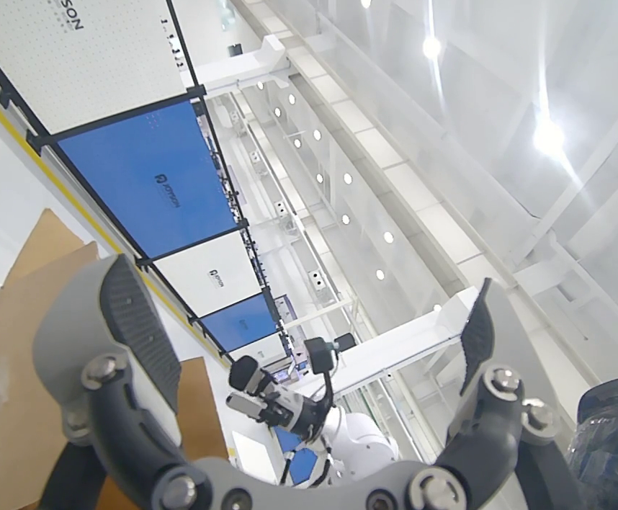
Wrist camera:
### I wonder if pixel (98,59) is further away from the camera than pixel (209,344).
[A] Yes
[B] No
B

### Please compare pixel (46,73) and pixel (614,434) and say which is nearer to the camera.
[A] pixel (614,434)
[B] pixel (46,73)
A

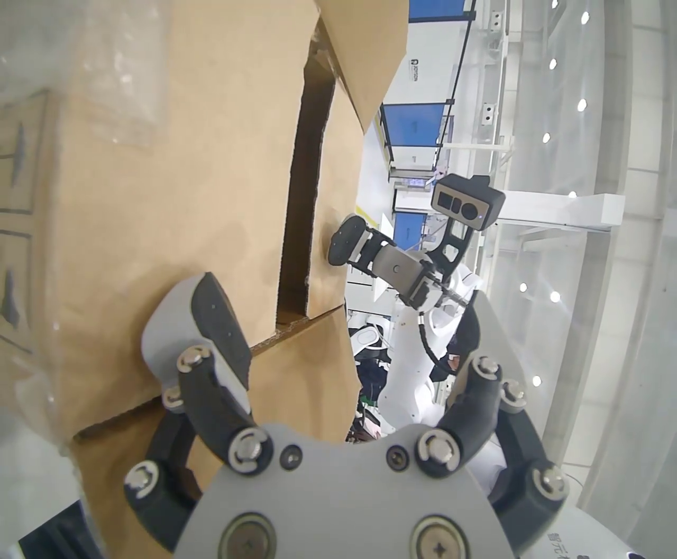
### I wonder if pixel (428,23) is further away from the camera than pixel (102,445).
[A] Yes
[B] No
A

### Please compare pixel (129,246) and pixel (296,341) and say which is nearer to the camera.
[A] pixel (129,246)
[B] pixel (296,341)
A

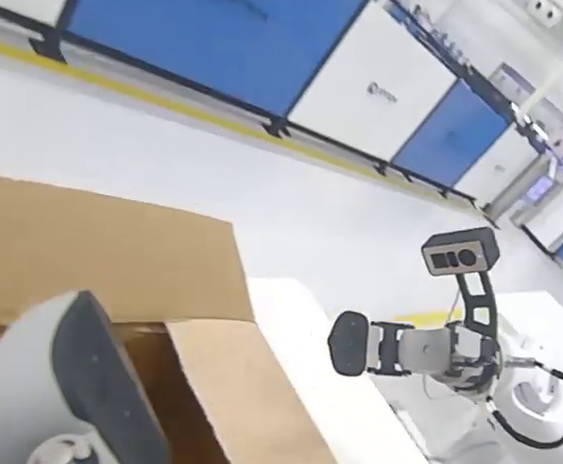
### I wonder if pixel (151,304) is further away from the camera than pixel (147,78).
[A] Yes
[B] No
B

### Please compare pixel (341,270) and pixel (176,189) and say which is nearer to the camera.
[A] pixel (341,270)
[B] pixel (176,189)
B

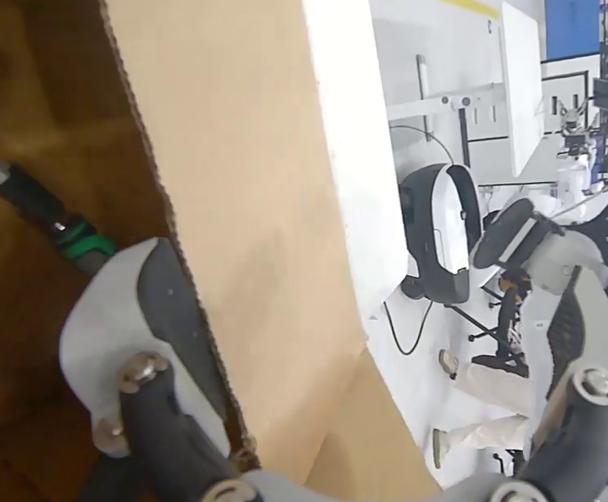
### I wonder if pixel (355,124) is further away from the camera than pixel (33,416).
[A] Yes
[B] No
A

### Please compare pixel (461,360) and pixel (365,246) and say which is nearer to the camera.
[A] pixel (461,360)
[B] pixel (365,246)
B

